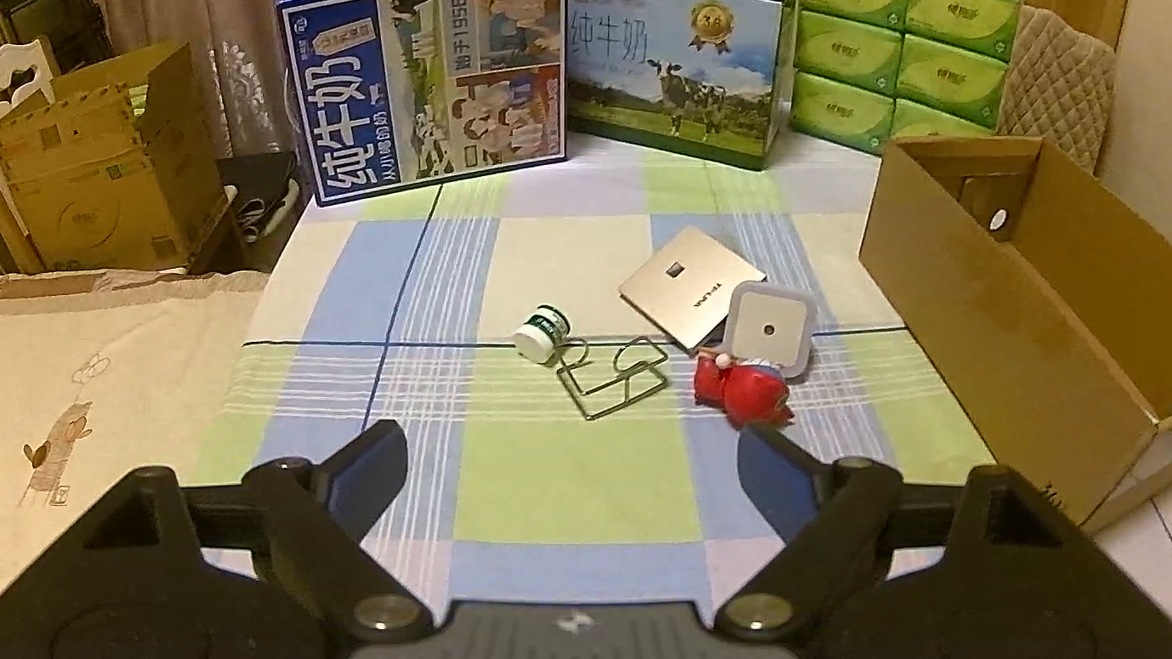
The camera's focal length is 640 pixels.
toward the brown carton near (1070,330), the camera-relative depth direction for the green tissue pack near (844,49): closer
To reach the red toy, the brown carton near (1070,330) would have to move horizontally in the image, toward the left.
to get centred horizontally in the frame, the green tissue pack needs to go left.
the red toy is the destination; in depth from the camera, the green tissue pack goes closer
